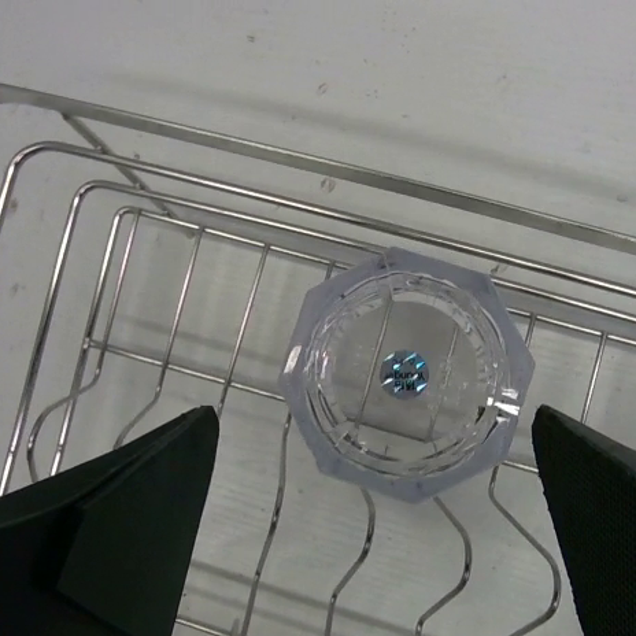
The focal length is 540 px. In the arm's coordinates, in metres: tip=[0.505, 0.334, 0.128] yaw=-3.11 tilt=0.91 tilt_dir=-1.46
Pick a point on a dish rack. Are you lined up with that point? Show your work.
Dish rack: pixel (132, 302)
Going straight down, the gripper lands at: (370, 402)
Error right in the image ≈ -0.130 m
Error up in the image ≈ 0.038 m
Image right, in the arm's axes = (cos(yaw), sin(yaw)) = (cos(-3.11), sin(-3.11)) = (-1.000, -0.032)
Image up, in the arm's axes = (-sin(yaw), cos(yaw)) = (0.032, -1.000)
Move = error right × image right + error up × image up = -0.130 × (-1.000, -0.032) + 0.038 × (0.032, -1.000) = (0.131, -0.034) m
Target = tip + move = (0.505, 0.334) + (0.131, -0.034) = (0.636, 0.300) m
Distance to move = √(0.131² + (-0.034)²) = 0.135 m
Lined up (within 0.02 m)? 0.135 ≥ 0.02, so no
